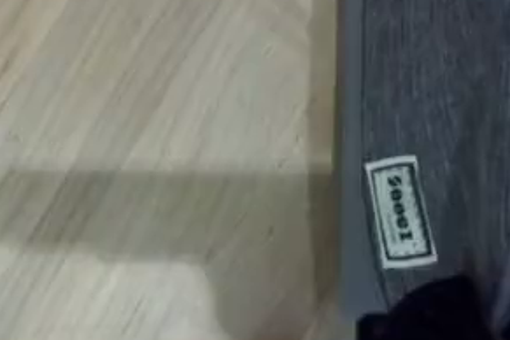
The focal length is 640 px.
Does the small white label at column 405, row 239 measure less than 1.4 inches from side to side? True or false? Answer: True
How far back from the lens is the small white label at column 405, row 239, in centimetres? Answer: The distance between the lens and the small white label at column 405, row 239 is 20.1 centimetres.
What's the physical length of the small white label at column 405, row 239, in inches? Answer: The longest side of the small white label at column 405, row 239 is approximately 1.4 inches.
